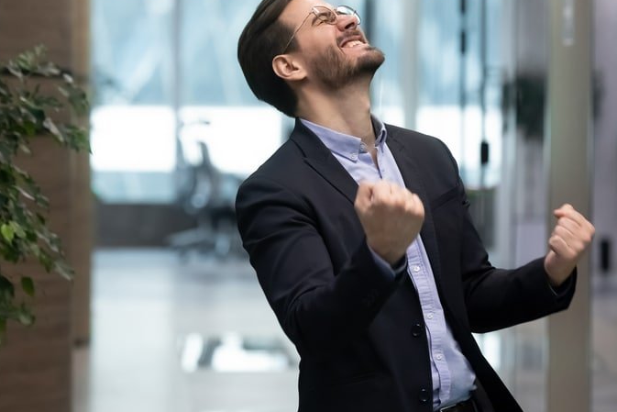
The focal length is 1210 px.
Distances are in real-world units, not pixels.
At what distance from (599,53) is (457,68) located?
5331 millimetres

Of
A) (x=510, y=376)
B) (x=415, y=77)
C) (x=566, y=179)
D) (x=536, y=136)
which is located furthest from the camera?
(x=415, y=77)

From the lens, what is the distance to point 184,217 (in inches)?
541

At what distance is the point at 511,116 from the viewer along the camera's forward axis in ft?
15.0

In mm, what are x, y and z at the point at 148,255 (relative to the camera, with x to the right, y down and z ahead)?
(-1695, 523, 12959)

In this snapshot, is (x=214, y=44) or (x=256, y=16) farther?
(x=214, y=44)

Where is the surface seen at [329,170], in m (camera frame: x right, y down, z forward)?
(0.04, -0.06, 2.17)

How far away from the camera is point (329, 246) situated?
82.1 inches

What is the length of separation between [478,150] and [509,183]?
0.31m

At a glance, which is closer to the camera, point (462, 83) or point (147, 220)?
point (462, 83)

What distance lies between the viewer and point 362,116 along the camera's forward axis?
2.27 m

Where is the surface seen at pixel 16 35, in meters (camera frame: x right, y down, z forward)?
(-0.91, -0.53, 3.82)

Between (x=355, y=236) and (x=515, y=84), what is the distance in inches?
107

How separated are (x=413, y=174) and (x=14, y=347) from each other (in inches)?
80.4

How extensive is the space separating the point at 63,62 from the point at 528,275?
2214 millimetres

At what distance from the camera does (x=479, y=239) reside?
7.55 feet

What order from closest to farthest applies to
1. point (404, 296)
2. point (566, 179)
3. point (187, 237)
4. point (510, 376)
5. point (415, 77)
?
point (404, 296)
point (566, 179)
point (510, 376)
point (415, 77)
point (187, 237)

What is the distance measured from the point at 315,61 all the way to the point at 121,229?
11.5m

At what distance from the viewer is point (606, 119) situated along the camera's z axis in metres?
11.1

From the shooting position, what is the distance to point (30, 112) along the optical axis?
3055 millimetres

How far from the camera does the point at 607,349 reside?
7509mm

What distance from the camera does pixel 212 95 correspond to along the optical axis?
14.0 meters

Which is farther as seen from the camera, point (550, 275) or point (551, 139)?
point (551, 139)
